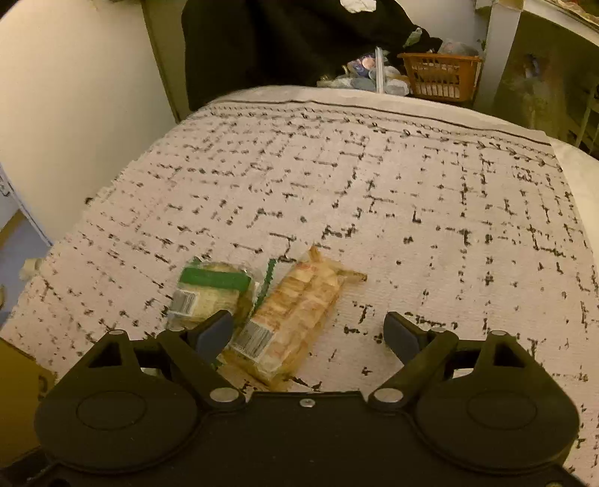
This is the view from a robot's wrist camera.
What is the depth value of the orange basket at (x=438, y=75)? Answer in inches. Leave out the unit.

14.2

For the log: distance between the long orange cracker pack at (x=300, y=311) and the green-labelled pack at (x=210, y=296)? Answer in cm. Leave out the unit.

6.2

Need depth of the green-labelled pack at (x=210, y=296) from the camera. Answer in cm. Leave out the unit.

17.2

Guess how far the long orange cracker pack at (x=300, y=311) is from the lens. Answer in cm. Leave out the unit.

15.3

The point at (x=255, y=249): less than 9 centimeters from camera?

no

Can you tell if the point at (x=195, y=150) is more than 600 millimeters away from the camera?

no

